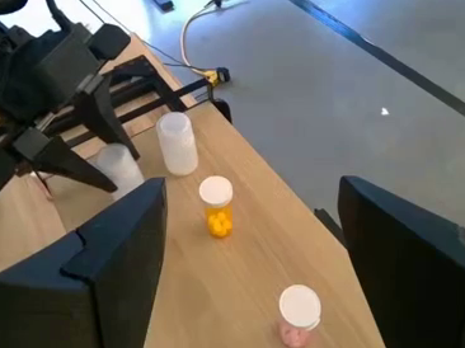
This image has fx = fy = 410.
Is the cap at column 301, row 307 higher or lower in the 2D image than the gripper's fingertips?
lower
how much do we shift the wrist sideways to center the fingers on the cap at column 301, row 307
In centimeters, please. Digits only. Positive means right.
4.0
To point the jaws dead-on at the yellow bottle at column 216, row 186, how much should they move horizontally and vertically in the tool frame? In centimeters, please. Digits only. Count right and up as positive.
(-1.4, -10.6)
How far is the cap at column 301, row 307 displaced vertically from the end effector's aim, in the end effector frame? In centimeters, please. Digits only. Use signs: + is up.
-14.5
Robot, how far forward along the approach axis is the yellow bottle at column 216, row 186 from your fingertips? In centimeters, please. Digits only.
19.1
